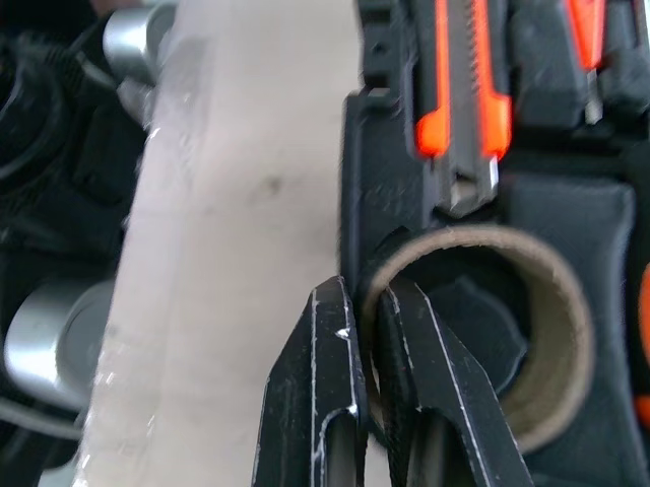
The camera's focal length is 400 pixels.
Could you estimate how far the point at (330,293) is from the camera?
=> Approximately 0.082 m.
Estimate the true distance between the point at (330,293) and the point at (256,211).
=> Approximately 0.077 m.
Looking at this photo, would you say the point at (102,142) is nearer to the camera than the point at (256,211)?
=> No.
